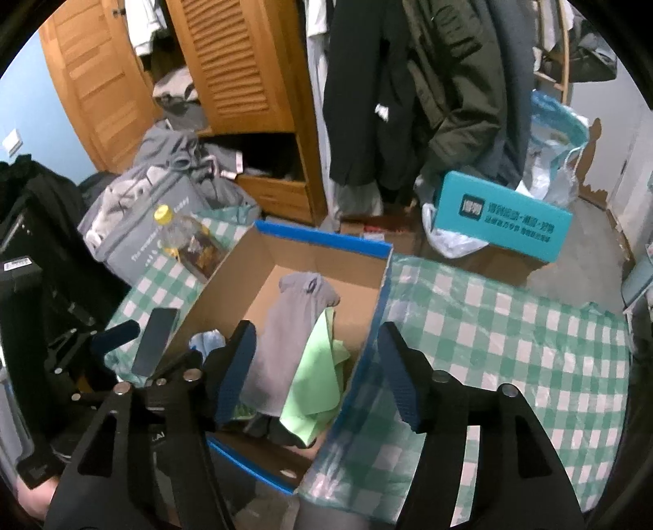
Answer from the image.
Camera-to-grey garment located at x=286, y=338 range? roughly 31.5 centimeters
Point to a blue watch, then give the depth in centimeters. no blue watch visible
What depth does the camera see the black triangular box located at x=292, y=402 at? not visible
Do you see a green cloth anywhere? yes
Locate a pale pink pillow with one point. not in view
Estimate the camera's range to the point at x=333, y=176. roughly 62.8 centimeters
